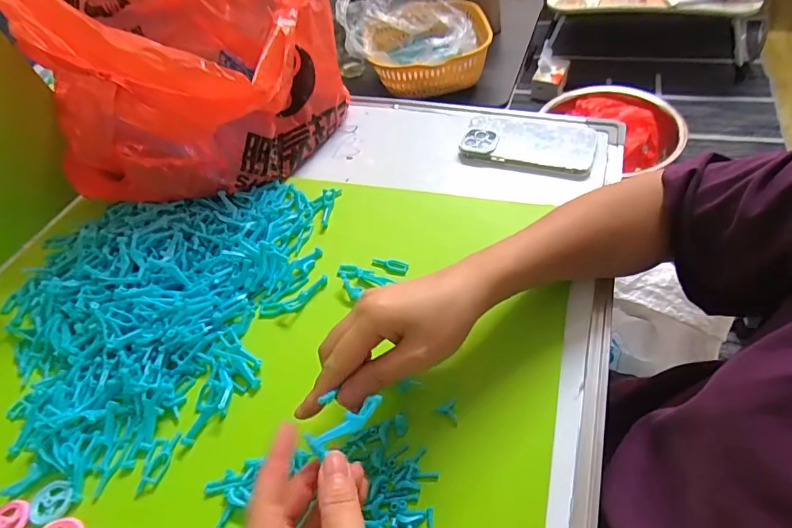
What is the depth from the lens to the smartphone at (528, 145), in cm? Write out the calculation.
Edges: (465, 132), (596, 151)
True size across the view ≈ 17.0 cm
Size in pixels = √((596 − 465)² + (151 − 132)²) = 132 px
Focal length ≈ 440 px
Distance from the camera = focal length × true size / size in pixels = 440 × 17.0 / 132 = 56.7 cm
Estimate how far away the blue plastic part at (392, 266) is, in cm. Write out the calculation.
Edges: (371, 261), (407, 271)
True size across the view ≈ 3.8 cm
Size in pixels = √((407 − 371)² + (271 − 261)²) = 37 px
Distance from the camera = focal length × true size / size in pixels = 440 × 3.8 / 37 = 45.2 cm
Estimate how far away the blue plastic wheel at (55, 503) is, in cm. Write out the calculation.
Edges: (30, 511), (75, 492)
True size across the view ≈ 3.6 cm
Size in pixels = √((75 − 30)² + (511 − 492)²) = 49 px
Distance from the camera = focal length × true size / size in pixels = 440 × 3.6 / 49 = 32.3 cm
